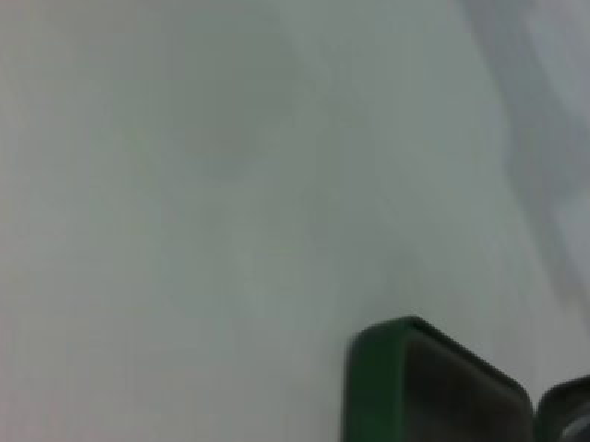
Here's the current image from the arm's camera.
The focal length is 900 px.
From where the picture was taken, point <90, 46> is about 190 mm away.
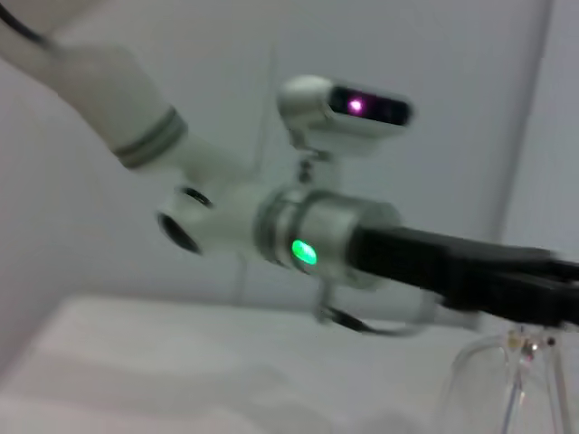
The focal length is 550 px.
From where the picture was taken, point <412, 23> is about 729 mm away.
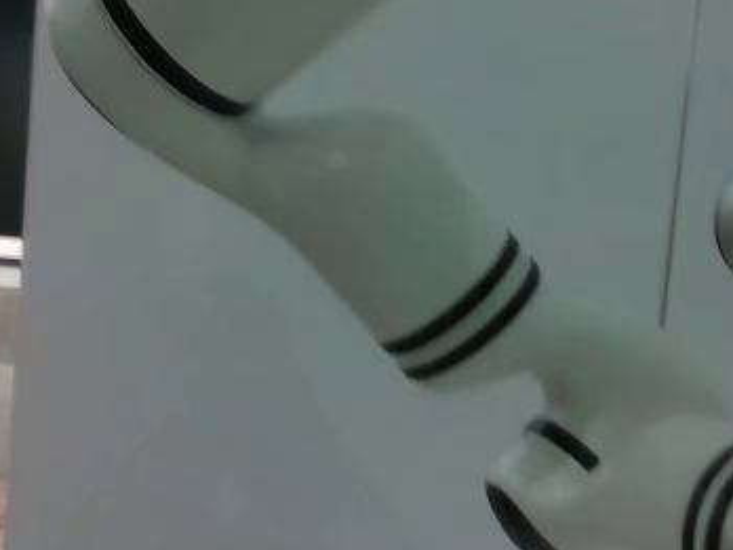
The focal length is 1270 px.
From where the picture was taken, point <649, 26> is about 716 mm away.
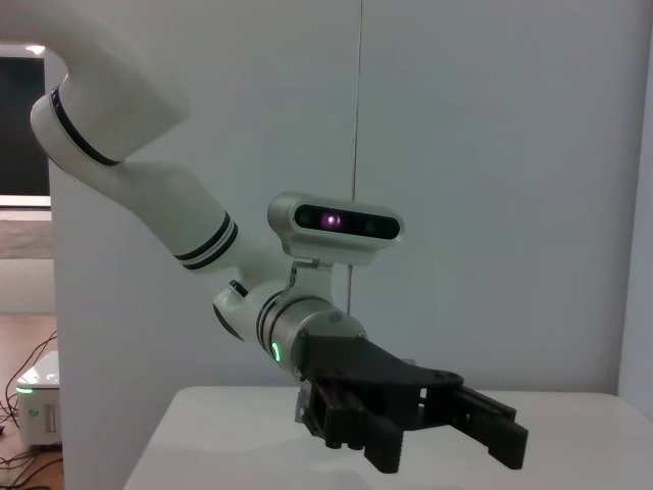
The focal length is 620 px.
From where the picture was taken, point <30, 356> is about 3062 mm away.
